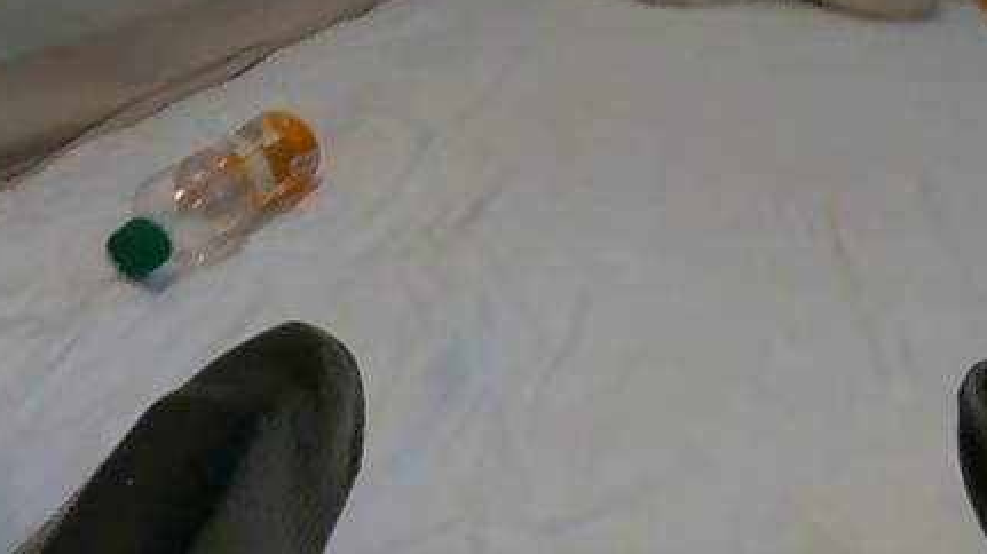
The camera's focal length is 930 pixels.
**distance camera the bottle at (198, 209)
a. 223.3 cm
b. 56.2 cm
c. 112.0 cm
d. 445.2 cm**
b

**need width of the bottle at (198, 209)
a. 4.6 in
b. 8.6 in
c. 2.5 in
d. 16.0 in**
c

